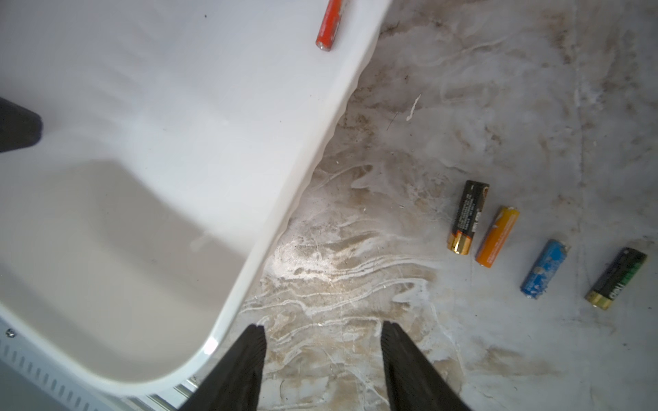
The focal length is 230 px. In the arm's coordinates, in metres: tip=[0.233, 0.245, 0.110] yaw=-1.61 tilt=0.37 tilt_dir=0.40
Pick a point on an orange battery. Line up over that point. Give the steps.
Orange battery: pixel (508, 214)
Going straight down, the gripper lands at: (344, 254)
Offset right in the picture ≈ 0.114 m
Offset up in the picture ≈ 0.036 m
Picture right, in the arm's axes = (cos(yaw), sin(yaw)) = (cos(-1.61), sin(-1.61)) = (-0.039, -0.999)
Picture up, in the arm's axes = (-sin(yaw), cos(yaw)) = (0.999, -0.039)
Move = offset right · picture right + offset up · picture up = 0.114 · (-0.039, -0.999) + 0.036 · (0.999, -0.039) = (0.032, -0.115) m
New position = tip + move = (0.233, 0.245) + (0.032, -0.115) = (0.265, 0.130) m
Distance to move = √(0.032² + (-0.115)²) = 0.119 m
Lined up before moving (within 0.02 m)? 0.119 ≥ 0.02, so no
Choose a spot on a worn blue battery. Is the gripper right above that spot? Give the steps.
Worn blue battery: pixel (553, 254)
Going straight down, the gripper lands at: (344, 254)
Offset right in the picture ≈ 0.146 m
Offset up in the picture ≈ 0.012 m
Picture right, in the arm's axes = (cos(yaw), sin(yaw)) = (cos(-1.61), sin(-1.61)) = (-0.039, -0.999)
Picture up, in the arm's axes = (-sin(yaw), cos(yaw)) = (0.999, -0.039)
Move = offset right · picture right + offset up · picture up = 0.146 · (-0.039, -0.999) + 0.012 · (0.999, -0.039) = (0.006, -0.146) m
New position = tip + move = (0.233, 0.245) + (0.006, -0.146) = (0.239, 0.099) m
Distance to move = √(0.006² + (-0.146)²) = 0.146 m
Lined up (within 0.02 m)? 0.146 ≥ 0.02, so no
